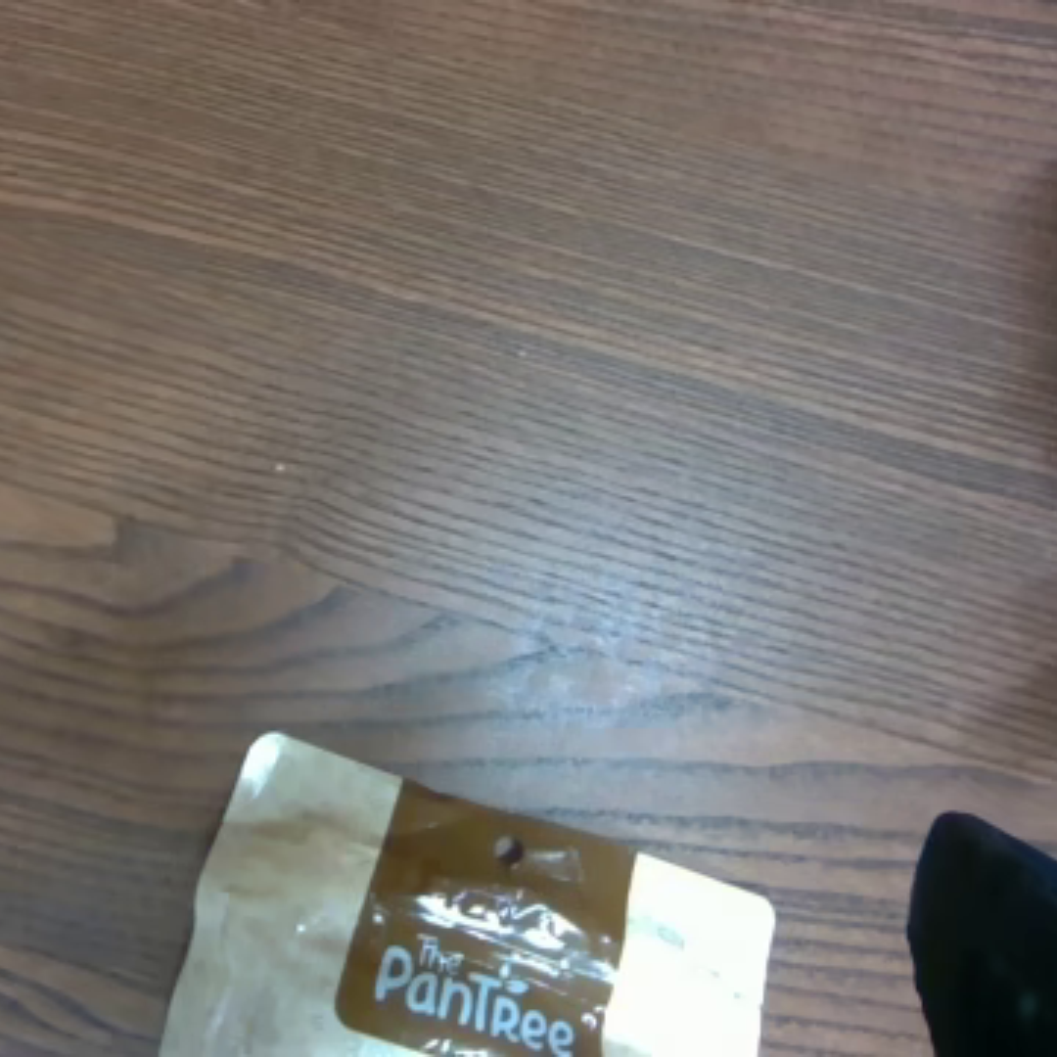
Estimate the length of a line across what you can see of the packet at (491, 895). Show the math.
Actual span ≈ 15.4 cm
Edges: (198, 895), (750, 895)
Apparent span = 750 − 198 = 552 px
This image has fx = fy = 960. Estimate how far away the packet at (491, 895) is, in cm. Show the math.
Distance from the camera = focal length × actual span / apparent span = 960 × 15.4 / 552 = 26.8 cm
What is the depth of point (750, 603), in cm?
28.4
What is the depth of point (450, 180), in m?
0.299
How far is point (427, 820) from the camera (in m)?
0.264
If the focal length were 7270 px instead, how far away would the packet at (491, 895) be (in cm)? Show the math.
Distance from the camera = focal length × actual span / apparent span = 7270 × 15.4 / 552 = 202.8 cm
